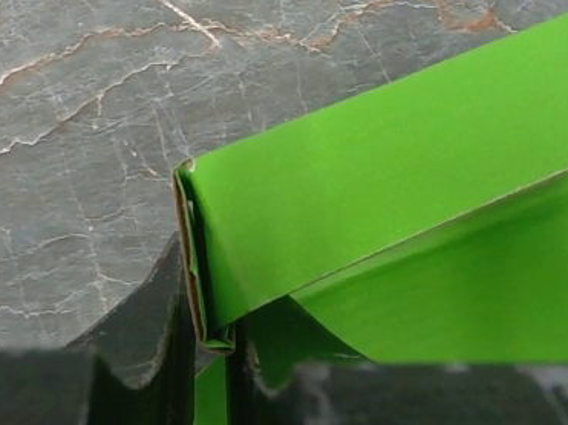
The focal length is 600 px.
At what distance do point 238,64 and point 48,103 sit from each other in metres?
0.06

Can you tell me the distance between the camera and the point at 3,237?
0.542 ft

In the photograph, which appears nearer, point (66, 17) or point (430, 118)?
point (430, 118)

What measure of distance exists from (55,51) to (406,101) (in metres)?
0.13

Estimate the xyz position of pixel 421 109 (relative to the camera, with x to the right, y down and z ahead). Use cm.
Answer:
(2.0, -1.5, 9.1)

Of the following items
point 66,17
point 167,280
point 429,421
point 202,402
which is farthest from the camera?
point 66,17

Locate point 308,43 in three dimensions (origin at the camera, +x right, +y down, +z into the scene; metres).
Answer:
(0.007, -0.051, 0.180)

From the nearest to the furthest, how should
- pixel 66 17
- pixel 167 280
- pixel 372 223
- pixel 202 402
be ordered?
pixel 372 223
pixel 167 280
pixel 202 402
pixel 66 17

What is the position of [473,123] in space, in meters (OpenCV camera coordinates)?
(0.027, -0.013, 0.090)

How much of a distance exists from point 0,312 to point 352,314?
96mm

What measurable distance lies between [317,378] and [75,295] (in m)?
0.14

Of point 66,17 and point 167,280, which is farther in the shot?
point 66,17

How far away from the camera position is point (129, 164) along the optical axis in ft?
0.56

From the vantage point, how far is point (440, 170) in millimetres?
88

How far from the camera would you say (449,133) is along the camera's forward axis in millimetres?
89

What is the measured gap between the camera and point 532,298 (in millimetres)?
167

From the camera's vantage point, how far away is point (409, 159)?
3.51 inches

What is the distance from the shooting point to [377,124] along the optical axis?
0.09 meters

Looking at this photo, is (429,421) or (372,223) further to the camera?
(372,223)

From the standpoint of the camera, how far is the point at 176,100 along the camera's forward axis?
0.575ft

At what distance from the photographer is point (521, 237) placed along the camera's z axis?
0.17 m

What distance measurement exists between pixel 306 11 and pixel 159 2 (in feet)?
0.15

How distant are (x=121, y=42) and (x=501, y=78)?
0.12 m
